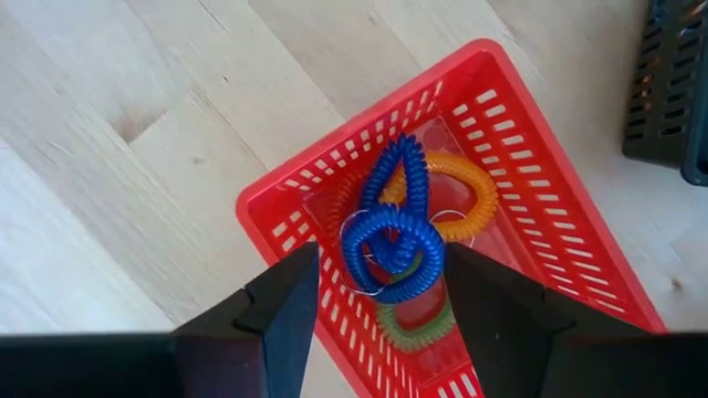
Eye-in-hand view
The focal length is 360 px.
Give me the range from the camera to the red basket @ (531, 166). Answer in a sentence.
The red basket @ (531, 166) lies at roughly 15 cm from the camera.
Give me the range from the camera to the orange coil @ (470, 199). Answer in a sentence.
The orange coil @ (470, 199) lies at roughly 18 cm from the camera.
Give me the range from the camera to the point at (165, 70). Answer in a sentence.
The point at (165, 70) lies at roughly 18 cm from the camera.
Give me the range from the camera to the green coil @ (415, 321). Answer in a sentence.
The green coil @ (415, 321) lies at roughly 19 cm from the camera.
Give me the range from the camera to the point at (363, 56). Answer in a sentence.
The point at (363, 56) lies at roughly 18 cm from the camera.
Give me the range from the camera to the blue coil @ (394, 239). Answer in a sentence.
The blue coil @ (394, 239) lies at roughly 16 cm from the camera.
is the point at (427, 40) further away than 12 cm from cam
Yes.
